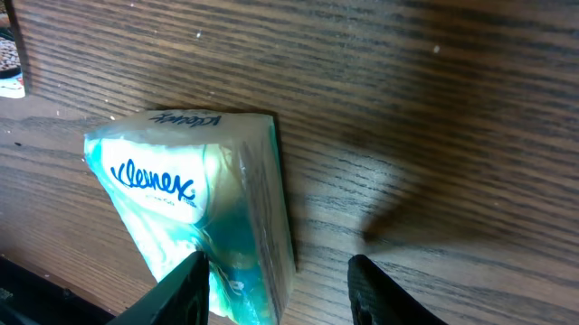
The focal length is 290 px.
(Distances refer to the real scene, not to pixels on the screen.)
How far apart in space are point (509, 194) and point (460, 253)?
0.024 m

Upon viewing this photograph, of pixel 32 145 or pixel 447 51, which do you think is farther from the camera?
pixel 32 145

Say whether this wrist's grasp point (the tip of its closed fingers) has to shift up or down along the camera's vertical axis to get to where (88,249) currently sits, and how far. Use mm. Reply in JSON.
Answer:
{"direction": "down", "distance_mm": 24}

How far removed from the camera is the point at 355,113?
0.076 meters

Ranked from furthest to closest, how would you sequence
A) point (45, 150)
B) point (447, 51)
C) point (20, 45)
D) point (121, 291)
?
point (121, 291), point (45, 150), point (20, 45), point (447, 51)

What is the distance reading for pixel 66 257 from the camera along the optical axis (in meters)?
0.215

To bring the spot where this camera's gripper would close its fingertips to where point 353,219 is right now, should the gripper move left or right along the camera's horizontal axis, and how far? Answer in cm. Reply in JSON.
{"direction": "right", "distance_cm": 2.2}

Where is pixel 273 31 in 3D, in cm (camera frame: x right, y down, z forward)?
(-0.3, -3.2, 7.3)

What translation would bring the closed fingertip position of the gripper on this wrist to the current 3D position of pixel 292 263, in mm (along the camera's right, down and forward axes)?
(2, 5, 19)

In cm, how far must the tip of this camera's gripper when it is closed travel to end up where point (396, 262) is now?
3.7

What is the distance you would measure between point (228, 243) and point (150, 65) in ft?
0.200

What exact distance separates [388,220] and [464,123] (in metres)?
0.037

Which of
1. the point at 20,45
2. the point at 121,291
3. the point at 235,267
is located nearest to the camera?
the point at 235,267

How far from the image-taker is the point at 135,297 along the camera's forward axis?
0.673 feet

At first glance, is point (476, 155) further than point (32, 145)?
No

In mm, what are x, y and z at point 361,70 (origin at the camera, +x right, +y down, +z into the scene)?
(18, -22, 70)

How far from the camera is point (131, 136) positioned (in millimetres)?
80

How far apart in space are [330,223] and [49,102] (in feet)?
0.415

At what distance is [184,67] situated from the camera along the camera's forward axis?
8.8 centimetres

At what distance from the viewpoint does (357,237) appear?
9.8 centimetres

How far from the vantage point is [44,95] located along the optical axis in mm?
121

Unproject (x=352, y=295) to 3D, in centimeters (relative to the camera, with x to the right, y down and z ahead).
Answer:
(2.0, 4.2, 9.1)

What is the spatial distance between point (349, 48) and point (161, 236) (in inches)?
3.08

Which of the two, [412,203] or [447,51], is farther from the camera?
[412,203]

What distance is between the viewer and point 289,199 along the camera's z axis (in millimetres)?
100

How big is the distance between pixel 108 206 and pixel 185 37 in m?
0.110

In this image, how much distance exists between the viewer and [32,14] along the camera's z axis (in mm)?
100
